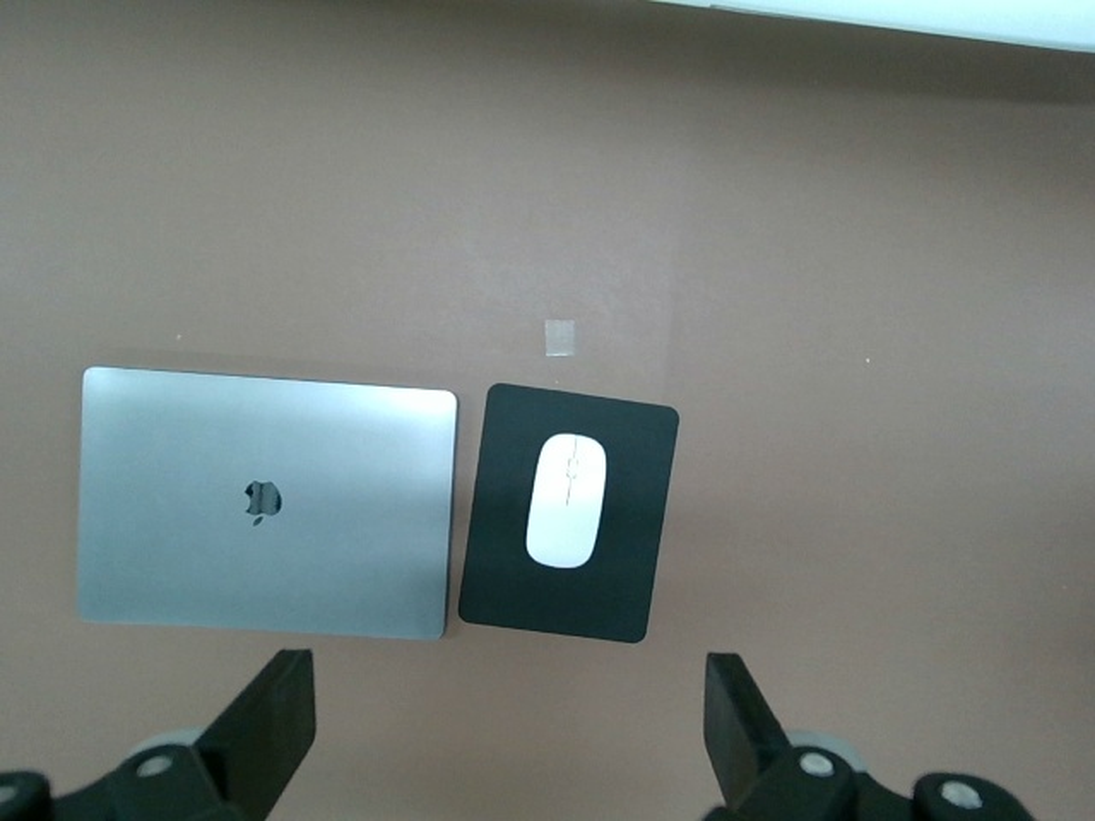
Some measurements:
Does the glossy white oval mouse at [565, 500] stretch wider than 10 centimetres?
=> No.
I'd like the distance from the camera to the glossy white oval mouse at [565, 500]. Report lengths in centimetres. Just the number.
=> 56.4
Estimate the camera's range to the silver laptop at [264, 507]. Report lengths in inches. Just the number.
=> 21.4
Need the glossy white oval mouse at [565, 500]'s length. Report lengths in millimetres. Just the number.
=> 116
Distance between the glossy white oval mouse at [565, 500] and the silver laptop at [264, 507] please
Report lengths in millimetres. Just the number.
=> 249
